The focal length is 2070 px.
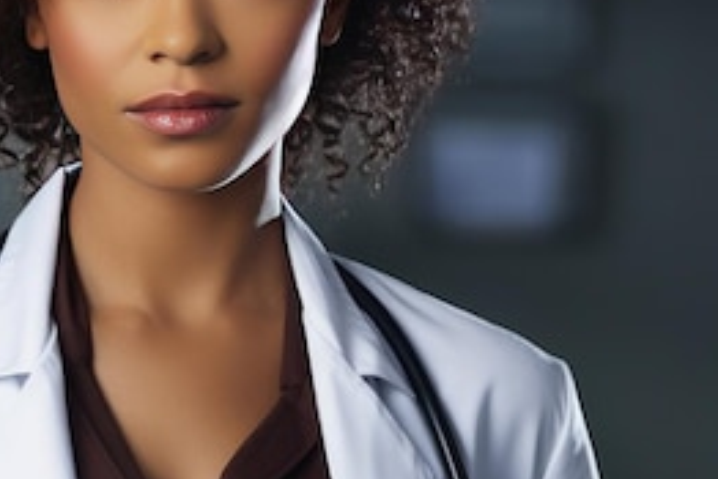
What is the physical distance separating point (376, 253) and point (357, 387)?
450cm

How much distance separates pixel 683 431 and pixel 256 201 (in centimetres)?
466

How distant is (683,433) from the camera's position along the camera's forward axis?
19.1 feet

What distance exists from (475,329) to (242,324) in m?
0.15

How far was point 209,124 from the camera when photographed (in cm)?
115

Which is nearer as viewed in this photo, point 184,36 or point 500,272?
point 184,36

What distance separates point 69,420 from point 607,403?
4660mm

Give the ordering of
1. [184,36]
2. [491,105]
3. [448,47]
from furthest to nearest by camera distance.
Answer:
[491,105] → [448,47] → [184,36]

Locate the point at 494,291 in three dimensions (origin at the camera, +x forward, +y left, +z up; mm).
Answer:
(5789, -375, -144)

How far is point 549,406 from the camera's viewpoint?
4.29 feet

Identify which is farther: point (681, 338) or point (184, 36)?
point (681, 338)

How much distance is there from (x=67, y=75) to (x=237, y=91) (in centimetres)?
10

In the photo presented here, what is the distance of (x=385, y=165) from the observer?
4.46 feet

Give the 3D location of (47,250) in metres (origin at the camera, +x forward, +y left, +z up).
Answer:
(1.27, 0.19, -0.01)

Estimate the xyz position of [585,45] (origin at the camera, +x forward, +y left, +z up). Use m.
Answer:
(5.79, -0.63, 0.54)

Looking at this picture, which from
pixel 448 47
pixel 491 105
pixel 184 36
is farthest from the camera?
pixel 491 105

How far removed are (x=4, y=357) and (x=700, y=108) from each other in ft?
15.6

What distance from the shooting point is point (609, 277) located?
5807 mm

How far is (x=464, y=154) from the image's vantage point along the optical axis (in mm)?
5762

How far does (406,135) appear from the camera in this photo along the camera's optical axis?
1396mm

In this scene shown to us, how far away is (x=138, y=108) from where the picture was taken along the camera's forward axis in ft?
3.79

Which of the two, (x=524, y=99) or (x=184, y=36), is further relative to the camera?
(x=524, y=99)

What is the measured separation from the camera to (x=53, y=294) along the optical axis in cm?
127
